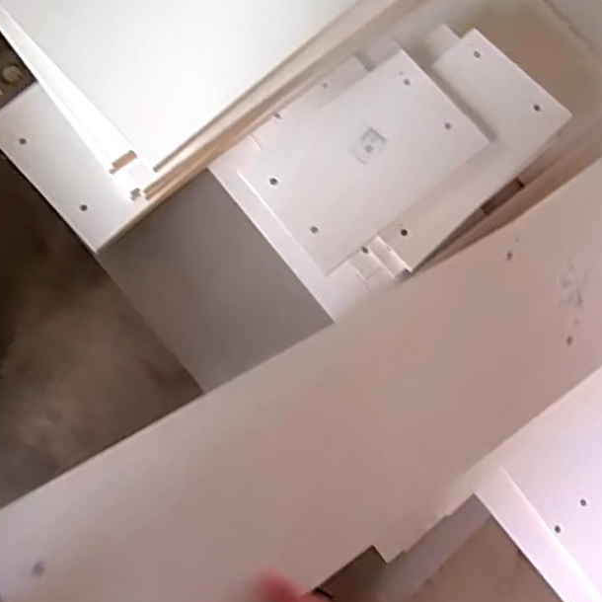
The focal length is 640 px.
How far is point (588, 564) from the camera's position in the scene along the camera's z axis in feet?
3.452

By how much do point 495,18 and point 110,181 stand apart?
2.595 ft

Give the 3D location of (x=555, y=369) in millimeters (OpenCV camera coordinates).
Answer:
(331, 87, 819)

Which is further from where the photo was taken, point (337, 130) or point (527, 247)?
point (337, 130)

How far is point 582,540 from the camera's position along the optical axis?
1.054 m

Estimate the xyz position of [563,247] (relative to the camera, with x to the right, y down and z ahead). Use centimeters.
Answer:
(36.0, -7.5, 85.2)

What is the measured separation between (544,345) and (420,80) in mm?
466

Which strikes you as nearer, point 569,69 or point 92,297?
point 569,69

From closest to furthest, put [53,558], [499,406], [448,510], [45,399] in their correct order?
[53,558]
[499,406]
[448,510]
[45,399]

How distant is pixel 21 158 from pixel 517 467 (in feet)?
3.232

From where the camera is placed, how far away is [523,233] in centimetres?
85.4

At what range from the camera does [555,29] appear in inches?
46.21

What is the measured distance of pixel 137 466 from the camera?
0.655m

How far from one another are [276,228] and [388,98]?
0.277 metres

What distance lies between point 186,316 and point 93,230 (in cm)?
21.5

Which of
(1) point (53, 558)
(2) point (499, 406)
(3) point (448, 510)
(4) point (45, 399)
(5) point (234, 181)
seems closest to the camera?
(1) point (53, 558)

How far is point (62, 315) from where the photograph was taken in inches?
63.62

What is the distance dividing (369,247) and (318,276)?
9.1cm

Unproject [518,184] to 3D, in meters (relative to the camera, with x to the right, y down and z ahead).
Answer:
(0.376, -0.203, 1.069)

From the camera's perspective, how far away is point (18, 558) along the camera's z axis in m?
0.597

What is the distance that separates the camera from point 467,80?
3.322ft

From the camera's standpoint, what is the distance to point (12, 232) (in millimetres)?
1677

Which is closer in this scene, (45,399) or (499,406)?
(499,406)
